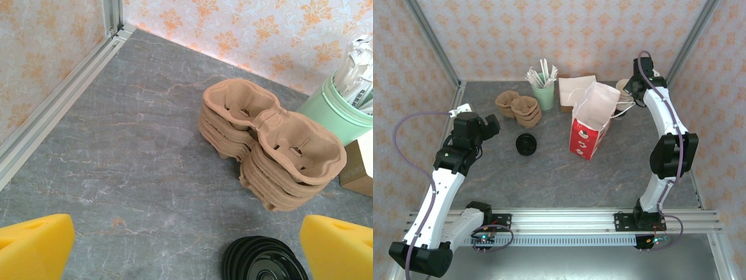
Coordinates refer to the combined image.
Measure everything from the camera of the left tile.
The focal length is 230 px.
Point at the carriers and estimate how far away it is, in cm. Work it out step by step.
Pixel: (274, 140)
Endpoints: (212, 86), (320, 191)
Apparent span = √((320 − 212)² + (191 − 86)²) = 151 px
Physical span ≈ 21.4 cm
Distance = focal length × physical span / apparent span = 230 × 21.4 / 151 = 32.6 cm
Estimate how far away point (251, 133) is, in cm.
32.3
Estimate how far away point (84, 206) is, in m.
0.336
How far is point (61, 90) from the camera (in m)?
0.460
